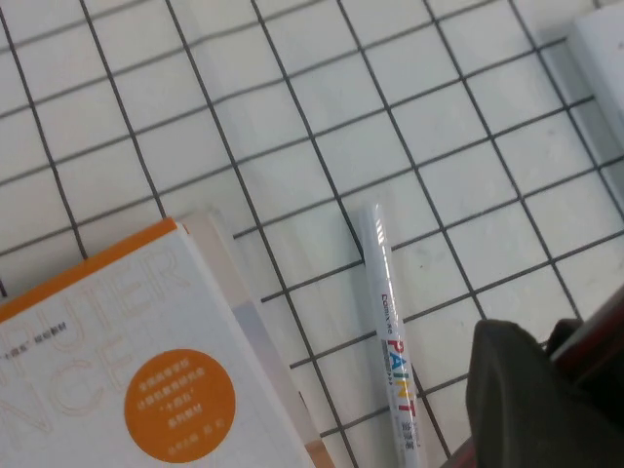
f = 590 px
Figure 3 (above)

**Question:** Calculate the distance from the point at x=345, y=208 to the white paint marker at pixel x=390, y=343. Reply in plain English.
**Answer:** About 8.0 cm, straight-line.

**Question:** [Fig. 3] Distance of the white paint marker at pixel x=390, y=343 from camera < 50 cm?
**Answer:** yes

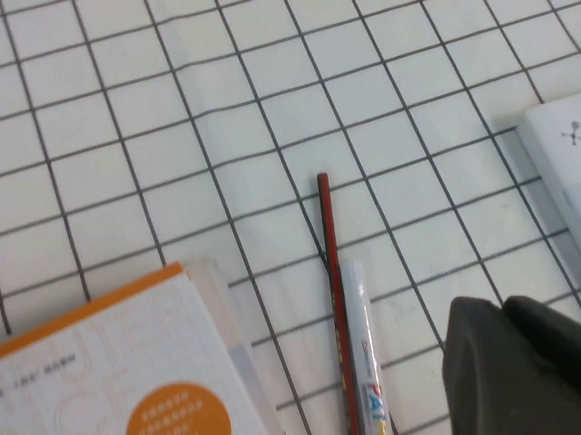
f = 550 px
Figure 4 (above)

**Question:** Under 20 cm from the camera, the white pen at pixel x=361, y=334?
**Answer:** no

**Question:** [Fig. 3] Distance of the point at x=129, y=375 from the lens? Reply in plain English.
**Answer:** 27.5 cm, roughly.

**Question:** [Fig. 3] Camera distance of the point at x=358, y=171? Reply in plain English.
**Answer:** Maybe 33.7 cm.

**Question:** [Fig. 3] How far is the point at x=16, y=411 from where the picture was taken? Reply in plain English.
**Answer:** The depth is 27.2 cm.

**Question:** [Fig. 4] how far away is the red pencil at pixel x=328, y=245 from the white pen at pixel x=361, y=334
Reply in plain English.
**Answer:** Approximately 6.1 cm.

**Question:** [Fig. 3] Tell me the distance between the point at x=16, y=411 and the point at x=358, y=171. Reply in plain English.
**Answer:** About 21.1 cm, straight-line.

